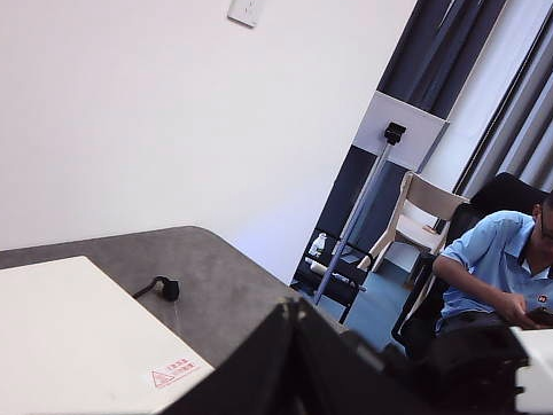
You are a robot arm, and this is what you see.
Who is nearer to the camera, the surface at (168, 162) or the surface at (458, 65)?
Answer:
surface at (168, 162)
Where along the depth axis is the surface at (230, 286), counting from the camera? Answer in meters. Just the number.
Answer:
1.051
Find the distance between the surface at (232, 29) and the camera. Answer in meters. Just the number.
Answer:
1.012
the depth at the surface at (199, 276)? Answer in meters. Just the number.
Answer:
1.040
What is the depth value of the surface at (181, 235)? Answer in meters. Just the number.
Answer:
1.192
